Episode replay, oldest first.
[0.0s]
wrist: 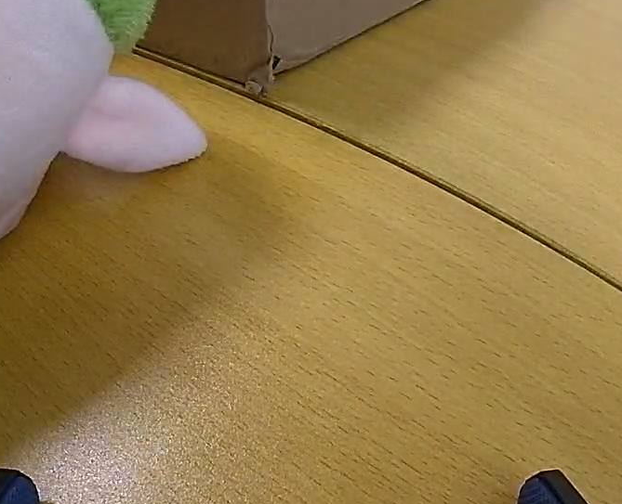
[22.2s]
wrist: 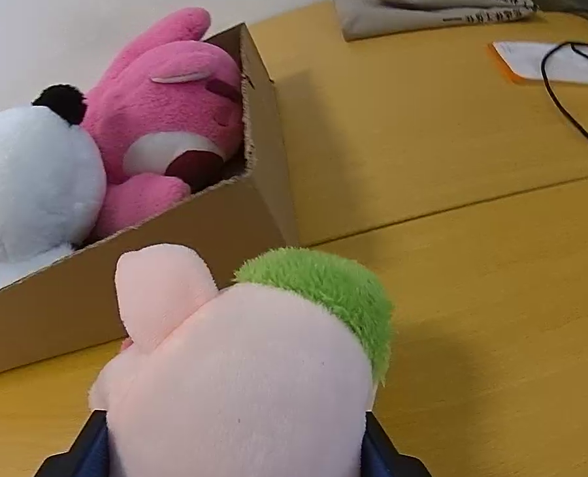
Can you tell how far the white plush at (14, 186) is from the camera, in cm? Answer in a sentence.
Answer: In this image, the depth of the white plush at (14, 186) is roughly 20.3 cm.
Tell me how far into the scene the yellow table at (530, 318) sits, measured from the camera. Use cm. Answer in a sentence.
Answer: The distance from the camera to the yellow table at (530, 318) comes out to 16.9 cm.
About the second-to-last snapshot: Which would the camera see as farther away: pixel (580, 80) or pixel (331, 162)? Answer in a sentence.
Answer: Checking pixel (580, 80) against pixel (331, 162), the farther from the camera turns out to be pixel (580, 80).
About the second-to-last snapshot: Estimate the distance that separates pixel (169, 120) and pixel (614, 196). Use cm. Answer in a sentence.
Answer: Pixel (169, 120) and pixel (614, 196) are 14.8 cm apart.
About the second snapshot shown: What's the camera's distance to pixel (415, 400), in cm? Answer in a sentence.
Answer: By my estimate, pixel (415, 400) is 16.0 cm from the camera.
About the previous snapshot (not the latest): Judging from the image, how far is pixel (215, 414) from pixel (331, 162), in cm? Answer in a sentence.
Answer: Going straight from pixel (215, 414) to pixel (331, 162) covers 9.0 cm.
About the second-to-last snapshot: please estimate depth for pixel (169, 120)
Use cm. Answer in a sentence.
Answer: The depth of pixel (169, 120) is 16.4 cm.
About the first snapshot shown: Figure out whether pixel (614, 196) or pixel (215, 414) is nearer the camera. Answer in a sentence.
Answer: Between pixel (215, 414) and pixel (614, 196), the one that comes first in depth is pixel (215, 414).
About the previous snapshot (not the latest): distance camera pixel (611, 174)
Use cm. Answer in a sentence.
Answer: Relative to the camera, pixel (611, 174) sits at a depth of 18.5 cm.
